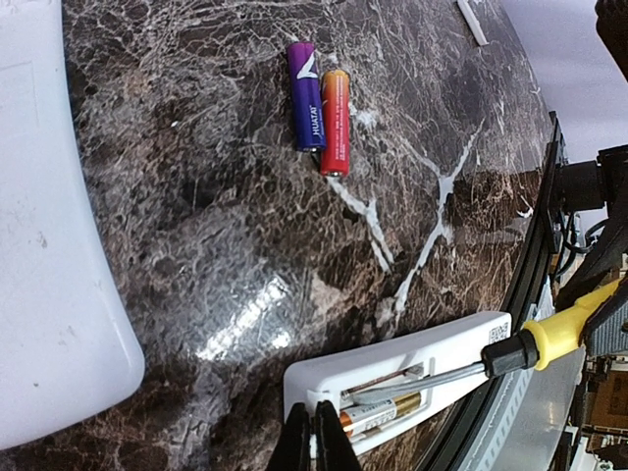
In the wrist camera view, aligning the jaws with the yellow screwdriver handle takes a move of 8.5 centimeters to the right and 1.9 centimeters up.
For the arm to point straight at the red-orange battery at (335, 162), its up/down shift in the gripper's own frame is 6.3 centimeters up.
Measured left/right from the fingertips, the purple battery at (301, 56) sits 0.4 centimeters to the left.
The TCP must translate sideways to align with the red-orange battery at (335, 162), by 0.8 centimeters to the right.
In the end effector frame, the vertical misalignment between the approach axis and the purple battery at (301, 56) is 10.2 centimeters up.
